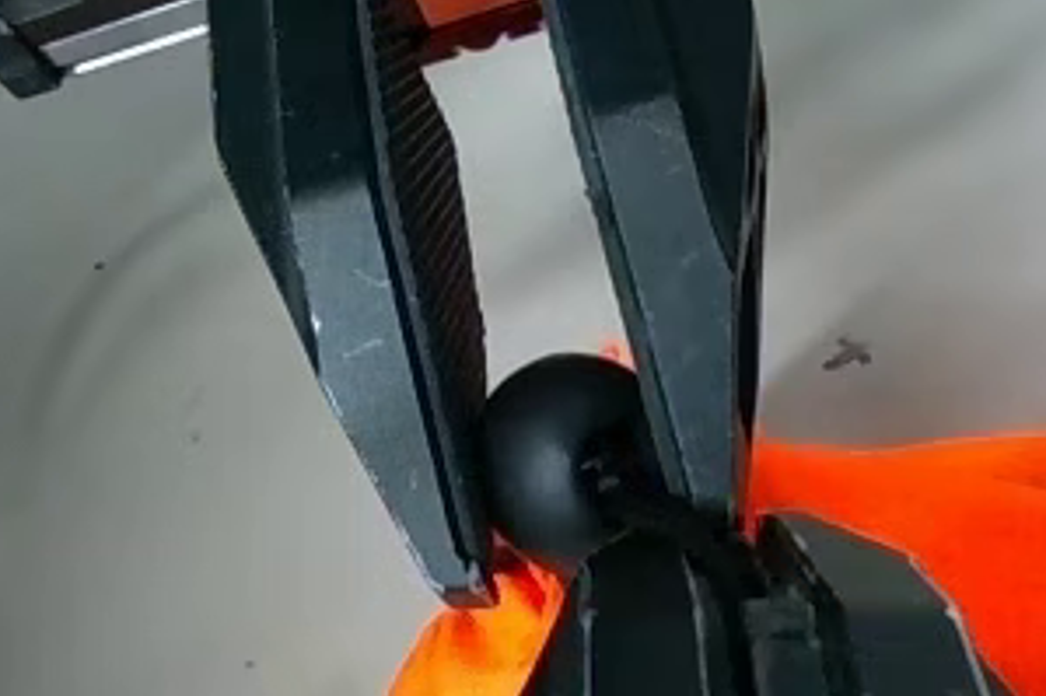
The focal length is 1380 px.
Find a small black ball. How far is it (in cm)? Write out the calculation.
Pixel: (571, 410)
Opposite edges: (529, 556), (580, 360)
Span in the image = sqrt((580 - 529)^2 + (556 - 360)^2) = 203 px
Physical span: about 1.6 cm
Distance = focal length * physical span / span in the image = 1380 * 1.6 / 203 = 10.9 cm
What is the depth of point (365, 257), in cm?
10.6
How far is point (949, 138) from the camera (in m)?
0.26
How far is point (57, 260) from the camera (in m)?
0.32
